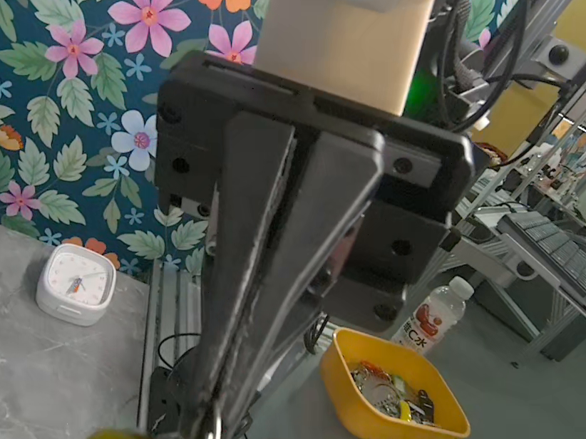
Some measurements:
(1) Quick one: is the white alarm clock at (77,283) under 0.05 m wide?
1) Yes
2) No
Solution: 2)
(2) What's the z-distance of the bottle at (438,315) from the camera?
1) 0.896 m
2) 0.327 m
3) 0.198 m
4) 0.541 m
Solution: 1)
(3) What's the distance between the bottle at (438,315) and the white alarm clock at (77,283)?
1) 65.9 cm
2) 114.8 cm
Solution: 1)
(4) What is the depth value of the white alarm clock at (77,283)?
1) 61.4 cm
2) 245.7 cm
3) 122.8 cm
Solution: 1)
